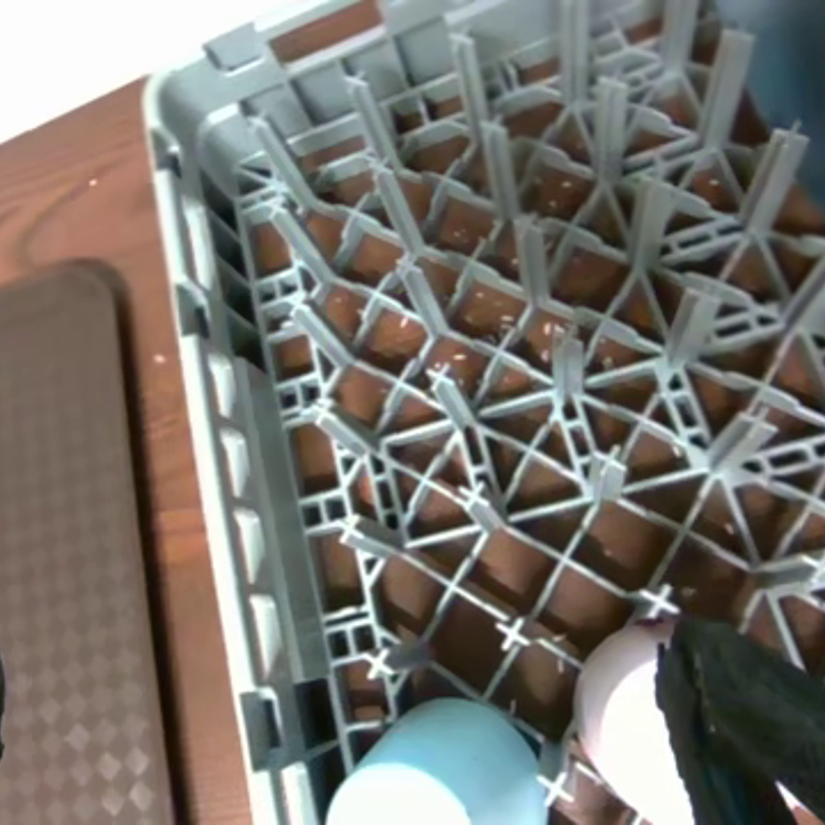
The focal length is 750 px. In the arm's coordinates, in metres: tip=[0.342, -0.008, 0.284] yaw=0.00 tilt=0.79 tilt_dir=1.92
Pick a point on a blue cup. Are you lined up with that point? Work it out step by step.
Blue cup: at (448, 771)
Where the gripper would land, going straight down: (512, 655)
Error right in the image ≈ -0.019 m
Error up in the image ≈ -0.040 m
Image right, in the arm's axes = (cos(yaw), sin(yaw)) = (cos(0.00), sin(0.00)) = (1.000, 0.000)
Image up, in the arm's axes = (-sin(yaw), cos(yaw)) = (0.000, 1.000)
Move = error right × image right + error up × image up = -0.019 × (1.000, 0.000) + (-0.040) × (0.000, 1.000) = (-0.019, -0.040) m
Goal = tip + move = (0.342, -0.008) + (-0.019, -0.040) = (0.323, -0.048) m
Length of the move = √((-0.019)² + (-0.040)²) = 0.044 m
Lined up (within 0.02 m)? 0.044 ≥ 0.02, so no
